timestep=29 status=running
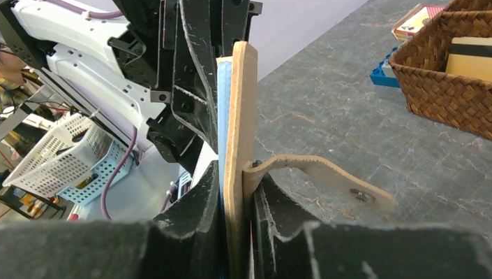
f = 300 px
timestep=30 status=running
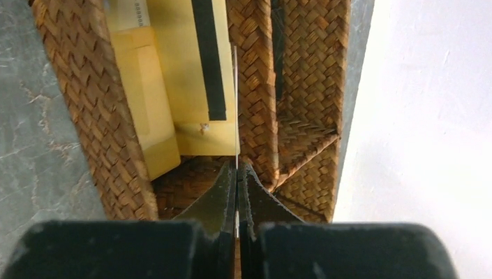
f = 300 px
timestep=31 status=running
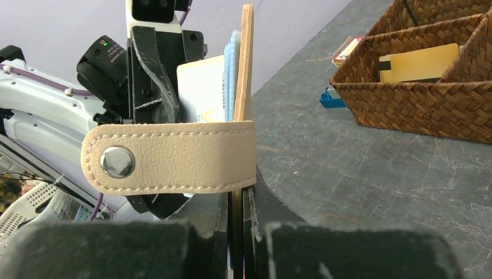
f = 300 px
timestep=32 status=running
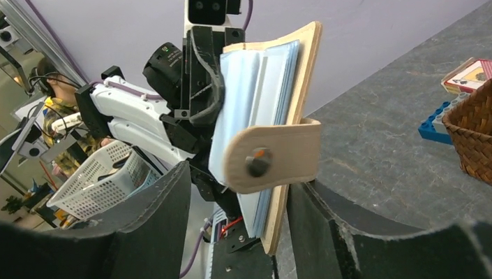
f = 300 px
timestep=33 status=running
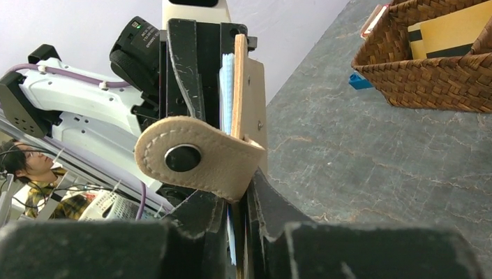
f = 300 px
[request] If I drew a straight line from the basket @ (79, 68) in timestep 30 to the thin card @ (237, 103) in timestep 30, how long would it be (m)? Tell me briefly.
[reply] 0.100 m
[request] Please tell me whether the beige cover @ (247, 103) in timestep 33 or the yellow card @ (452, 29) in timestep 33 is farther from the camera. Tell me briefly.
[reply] Looks like the yellow card.
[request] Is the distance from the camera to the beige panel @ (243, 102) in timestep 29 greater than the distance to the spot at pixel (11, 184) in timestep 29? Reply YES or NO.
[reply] NO
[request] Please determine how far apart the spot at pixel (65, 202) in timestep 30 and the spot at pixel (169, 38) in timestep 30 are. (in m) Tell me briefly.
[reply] That's roughly 0.122 m.
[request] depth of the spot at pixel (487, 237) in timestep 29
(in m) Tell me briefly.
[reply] Depth: 0.248 m.
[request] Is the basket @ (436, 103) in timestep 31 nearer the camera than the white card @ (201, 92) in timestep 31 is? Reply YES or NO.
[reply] NO
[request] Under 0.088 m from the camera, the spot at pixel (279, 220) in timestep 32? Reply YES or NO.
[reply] NO
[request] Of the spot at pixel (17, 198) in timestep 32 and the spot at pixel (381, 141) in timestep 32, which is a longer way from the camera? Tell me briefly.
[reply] Probably the spot at pixel (17, 198) in timestep 32.
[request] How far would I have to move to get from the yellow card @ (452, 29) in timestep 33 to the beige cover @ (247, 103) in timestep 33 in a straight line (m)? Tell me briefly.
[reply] Roughly 0.314 m.
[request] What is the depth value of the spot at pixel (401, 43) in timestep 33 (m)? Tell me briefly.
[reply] The depth is 0.386 m.
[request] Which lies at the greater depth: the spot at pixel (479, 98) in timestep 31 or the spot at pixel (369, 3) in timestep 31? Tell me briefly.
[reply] The spot at pixel (369, 3) in timestep 31, I'd say.
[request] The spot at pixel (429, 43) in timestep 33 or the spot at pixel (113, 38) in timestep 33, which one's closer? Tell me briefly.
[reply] The spot at pixel (429, 43) in timestep 33, it seems.
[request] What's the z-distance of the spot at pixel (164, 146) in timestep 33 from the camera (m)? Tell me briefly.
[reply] Looks like 0.077 m.
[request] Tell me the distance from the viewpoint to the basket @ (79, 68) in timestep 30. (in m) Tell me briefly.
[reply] Maybe 0.134 m.
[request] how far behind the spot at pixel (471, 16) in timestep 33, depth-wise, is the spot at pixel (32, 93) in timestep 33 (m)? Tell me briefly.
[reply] Around 0.098 m, I think.
